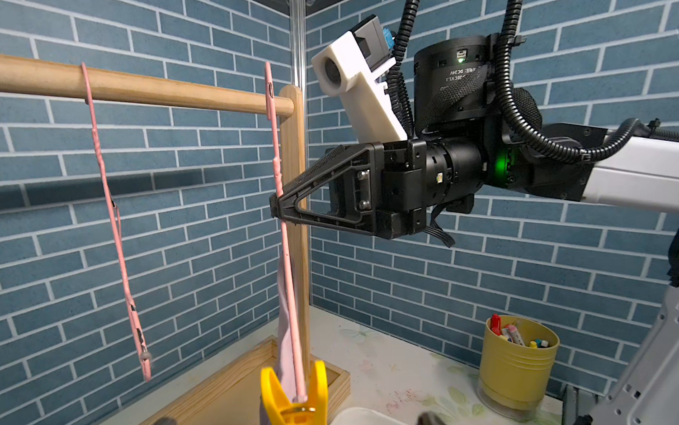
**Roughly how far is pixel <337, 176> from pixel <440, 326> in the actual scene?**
My estimate is 752 millimetres.

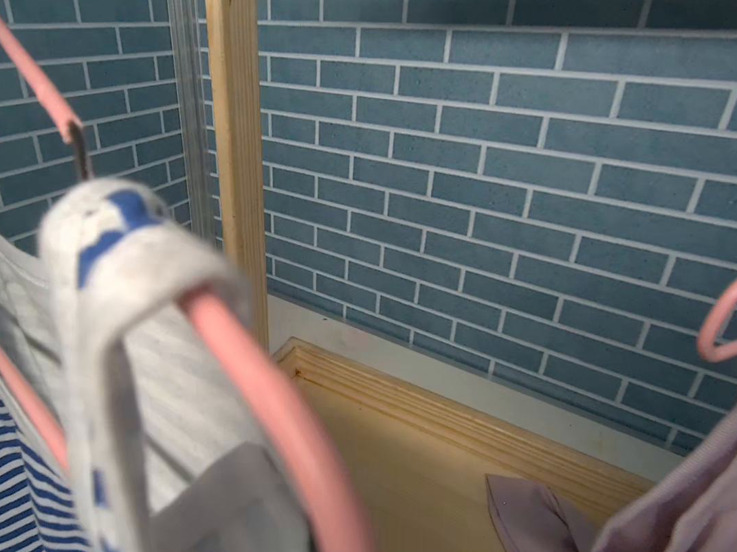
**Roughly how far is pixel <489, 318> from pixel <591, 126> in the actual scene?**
My estimate is 272 millimetres.

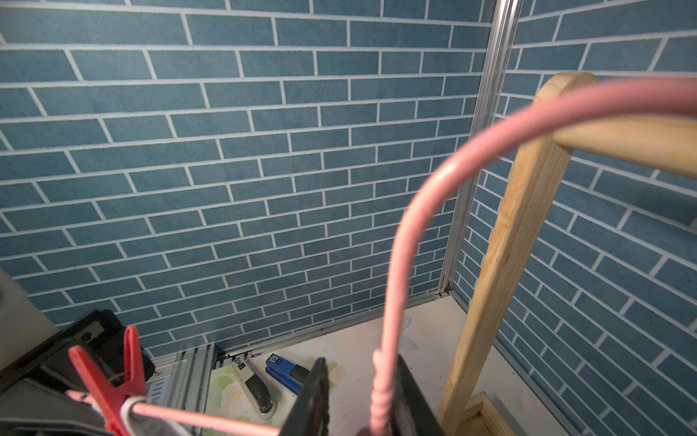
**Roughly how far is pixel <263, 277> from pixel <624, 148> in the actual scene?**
My estimate is 620 millimetres.

